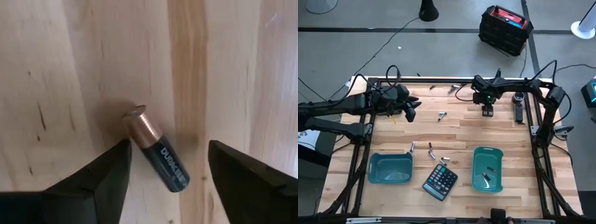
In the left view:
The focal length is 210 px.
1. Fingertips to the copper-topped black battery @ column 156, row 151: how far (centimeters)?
Distance is 2.1 centimetres.
